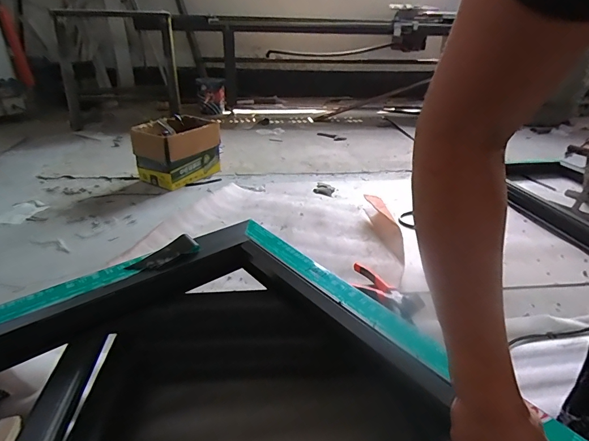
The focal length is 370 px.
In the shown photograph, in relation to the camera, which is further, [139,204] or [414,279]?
[139,204]

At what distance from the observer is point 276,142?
2.439 meters

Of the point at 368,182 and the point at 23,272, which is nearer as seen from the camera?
the point at 23,272

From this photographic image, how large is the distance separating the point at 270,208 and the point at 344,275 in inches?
20.21

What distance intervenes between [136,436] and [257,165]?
151.0 cm

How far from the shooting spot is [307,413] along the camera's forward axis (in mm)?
646

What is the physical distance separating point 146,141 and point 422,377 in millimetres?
1521

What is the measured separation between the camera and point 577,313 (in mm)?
954

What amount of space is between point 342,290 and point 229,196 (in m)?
1.058

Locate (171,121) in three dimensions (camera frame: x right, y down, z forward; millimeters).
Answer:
(-588, -477, 1785)

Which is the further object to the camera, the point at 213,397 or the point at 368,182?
the point at 368,182

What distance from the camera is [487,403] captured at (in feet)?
0.968

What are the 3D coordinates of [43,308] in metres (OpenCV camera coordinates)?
(-0.339, 0.119, 0.503)

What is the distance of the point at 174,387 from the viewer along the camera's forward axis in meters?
0.724

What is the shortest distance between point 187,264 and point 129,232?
0.805m

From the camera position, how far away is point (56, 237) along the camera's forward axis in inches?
49.55

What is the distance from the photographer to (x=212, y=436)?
64.4cm

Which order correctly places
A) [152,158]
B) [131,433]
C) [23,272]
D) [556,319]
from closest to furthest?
[131,433] < [556,319] < [23,272] < [152,158]

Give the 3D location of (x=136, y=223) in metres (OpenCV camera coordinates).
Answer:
(-0.580, 0.009, 1.367)

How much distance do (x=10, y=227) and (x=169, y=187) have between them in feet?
1.942

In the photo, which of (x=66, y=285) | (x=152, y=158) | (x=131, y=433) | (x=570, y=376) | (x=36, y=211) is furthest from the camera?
(x=152, y=158)

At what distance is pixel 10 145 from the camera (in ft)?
7.010

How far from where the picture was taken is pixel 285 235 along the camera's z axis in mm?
1243
